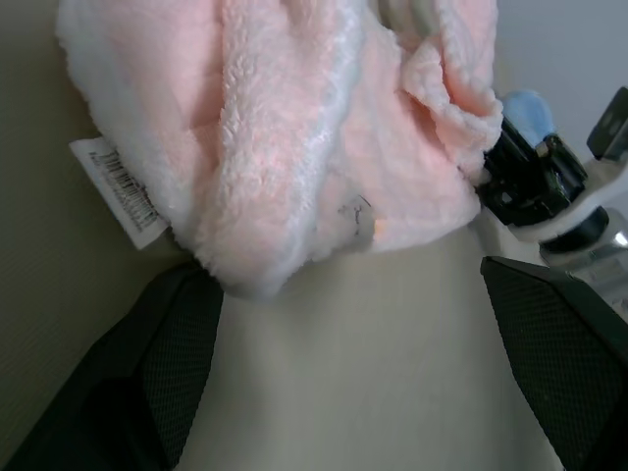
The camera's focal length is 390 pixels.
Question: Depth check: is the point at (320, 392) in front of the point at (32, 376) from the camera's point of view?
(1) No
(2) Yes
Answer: (1) No

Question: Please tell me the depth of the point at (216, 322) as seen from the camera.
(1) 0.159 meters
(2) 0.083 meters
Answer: (2) 0.083 meters

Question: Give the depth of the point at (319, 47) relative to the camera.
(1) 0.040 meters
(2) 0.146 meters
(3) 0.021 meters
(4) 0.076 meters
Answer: (4) 0.076 meters

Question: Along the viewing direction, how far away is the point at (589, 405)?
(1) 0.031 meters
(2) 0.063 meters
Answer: (2) 0.063 meters

